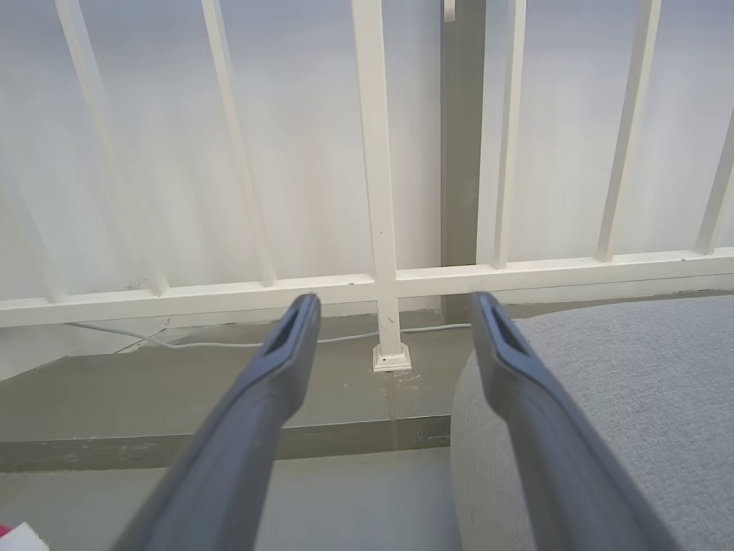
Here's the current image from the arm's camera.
The distance between the camera and the point at x=202, y=50 comes out to 719 mm.
From the lens, the point at x=428, y=255 is about 928 mm away.
The z-distance from the camera to the point at x=112, y=299 is 678 mm.
Seen from the camera, the point at x=586, y=164 lies further off than the point at x=709, y=532 by about 637 mm.
The point at x=232, y=426 has a depth from the camera of 71 mm.
The photo places the point at x=674, y=210 at a depth of 855 mm.
